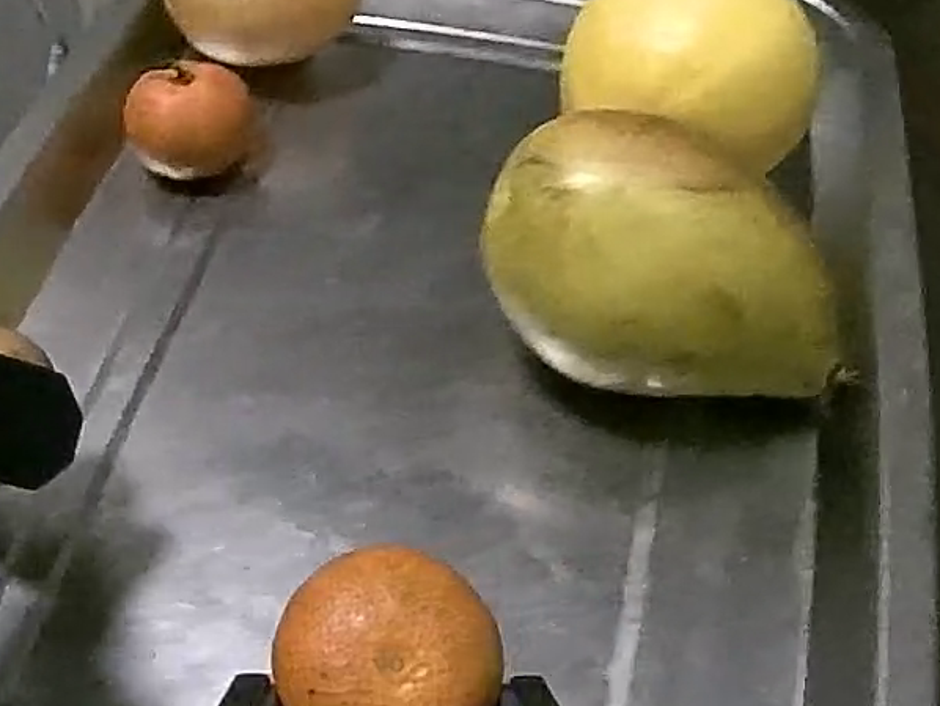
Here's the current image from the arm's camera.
If the yellow melon were moved halfway toward the small red-orange fruit at 192,117, would it then be right of the small red-orange fruit at 192,117 in the camera's view?
1) no
2) yes
2
Splitting the picture with one vertical line so the small red-orange fruit at 192,117 and the yellow-green pear-like fruit at 653,263 land on different sides, which side gets the yellow-green pear-like fruit at 653,263: right or left?
1) left
2) right
2
From the camera's angle, does the yellow melon head right if it's pushed at the orange at 389,664?
1) yes
2) no
2
Treated as a south-up map, would the small red-orange fruit at 192,117 lie to the south of the orange at 389,664?
1) yes
2) no
1
If the photo is rotated 90 degrees clockwise, which ends up farther left: the orange at 389,664 or the yellow melon?
1) the yellow melon
2) the orange
2
